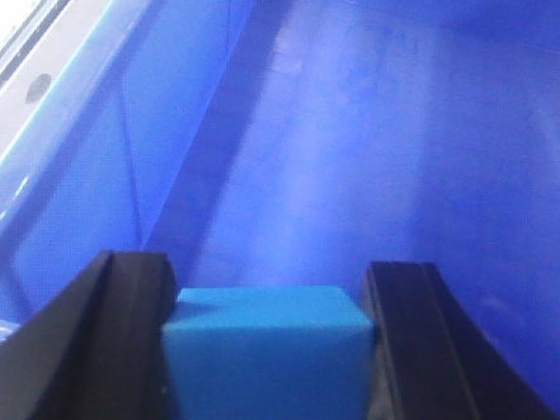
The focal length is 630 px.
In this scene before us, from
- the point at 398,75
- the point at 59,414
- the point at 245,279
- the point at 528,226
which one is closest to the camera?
the point at 59,414

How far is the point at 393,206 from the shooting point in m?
0.458

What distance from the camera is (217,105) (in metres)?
0.488

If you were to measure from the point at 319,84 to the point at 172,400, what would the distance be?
44.5 centimetres

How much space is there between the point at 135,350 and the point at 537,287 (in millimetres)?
400

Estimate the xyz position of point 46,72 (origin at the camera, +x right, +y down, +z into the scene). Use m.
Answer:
(-0.189, -0.111, 0.493)

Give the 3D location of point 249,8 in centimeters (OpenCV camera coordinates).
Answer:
(-2.7, -18.0, 54.8)

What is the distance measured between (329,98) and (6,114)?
25.4 centimetres

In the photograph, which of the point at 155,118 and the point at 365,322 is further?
the point at 155,118

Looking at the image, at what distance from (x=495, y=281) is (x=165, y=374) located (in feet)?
1.234

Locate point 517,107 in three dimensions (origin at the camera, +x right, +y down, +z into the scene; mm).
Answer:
(201, -88, 539)

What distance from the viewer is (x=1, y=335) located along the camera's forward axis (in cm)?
19.7

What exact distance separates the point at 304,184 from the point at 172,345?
364mm

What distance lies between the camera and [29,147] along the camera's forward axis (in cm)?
23.5

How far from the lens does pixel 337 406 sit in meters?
0.100

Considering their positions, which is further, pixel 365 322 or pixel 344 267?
pixel 344 267

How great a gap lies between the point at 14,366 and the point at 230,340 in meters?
0.032

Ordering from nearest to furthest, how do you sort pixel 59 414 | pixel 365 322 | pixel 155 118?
pixel 59 414 < pixel 365 322 < pixel 155 118

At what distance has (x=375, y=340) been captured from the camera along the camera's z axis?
0.320 feet

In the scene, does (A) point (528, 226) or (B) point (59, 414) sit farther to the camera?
(A) point (528, 226)

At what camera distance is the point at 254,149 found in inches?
18.47

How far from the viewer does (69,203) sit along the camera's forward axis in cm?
27.0

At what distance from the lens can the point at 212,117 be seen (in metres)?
0.480
